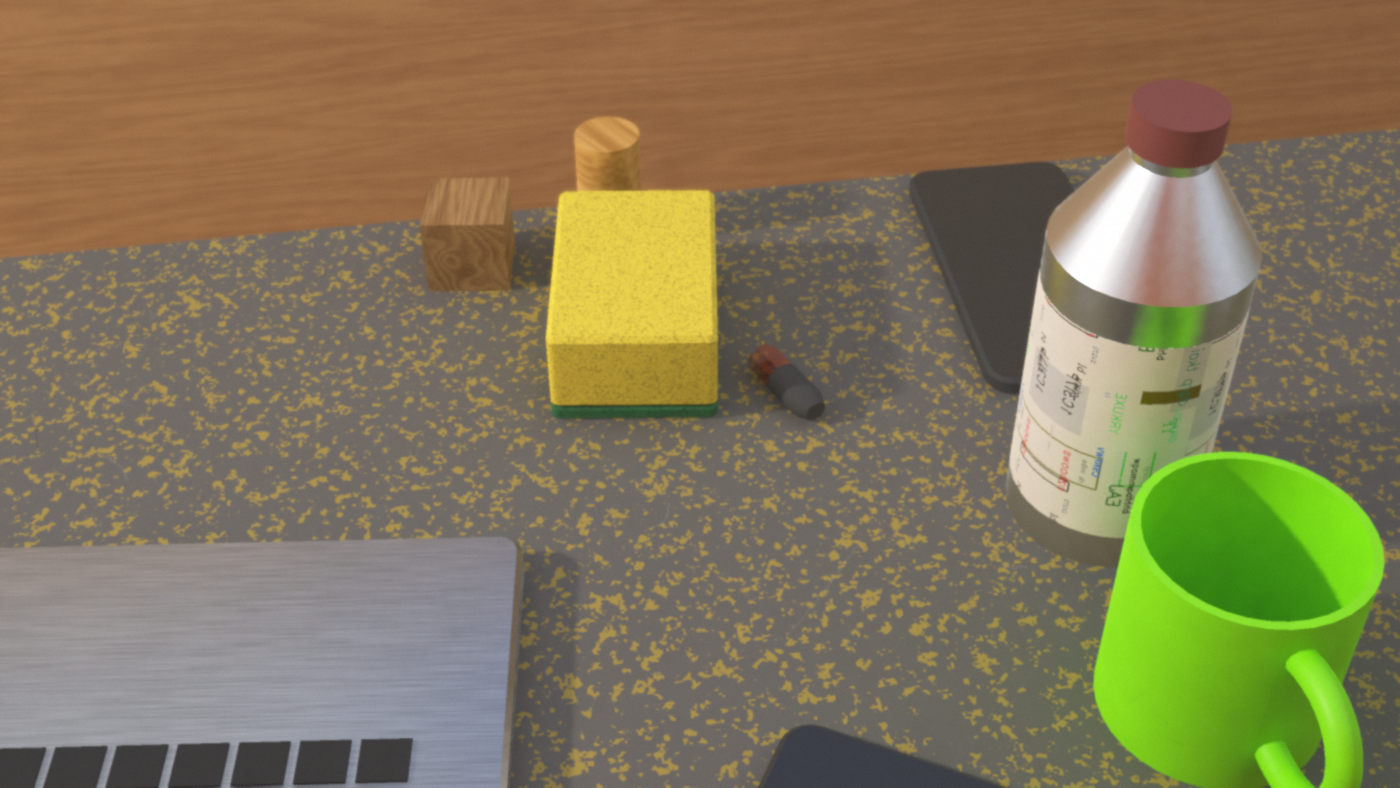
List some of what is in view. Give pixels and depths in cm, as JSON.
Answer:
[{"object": "sponge", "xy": [634, 306], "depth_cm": 65.7}, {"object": "mug", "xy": [1224, 667], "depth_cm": 50.2}]

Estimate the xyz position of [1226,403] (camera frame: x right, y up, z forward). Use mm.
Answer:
(207, -4, 674)

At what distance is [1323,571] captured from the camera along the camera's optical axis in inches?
21.45

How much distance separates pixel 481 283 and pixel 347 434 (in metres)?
0.10

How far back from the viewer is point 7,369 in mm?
692

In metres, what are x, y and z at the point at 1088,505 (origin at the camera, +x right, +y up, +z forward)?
(0.134, -0.038, 0.592)

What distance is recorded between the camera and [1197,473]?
1.781ft

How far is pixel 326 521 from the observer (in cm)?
62.7

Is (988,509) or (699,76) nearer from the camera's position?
(988,509)

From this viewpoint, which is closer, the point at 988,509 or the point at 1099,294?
the point at 1099,294

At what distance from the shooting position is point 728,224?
76.6 centimetres

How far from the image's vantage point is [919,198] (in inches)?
30.19

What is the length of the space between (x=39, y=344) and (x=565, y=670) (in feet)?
0.93

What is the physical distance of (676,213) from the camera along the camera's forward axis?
702 mm

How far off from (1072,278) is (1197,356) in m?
0.05

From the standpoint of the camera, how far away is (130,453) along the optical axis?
2.149 ft

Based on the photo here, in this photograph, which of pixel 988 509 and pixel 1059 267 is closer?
pixel 1059 267

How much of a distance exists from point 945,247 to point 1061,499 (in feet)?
0.57
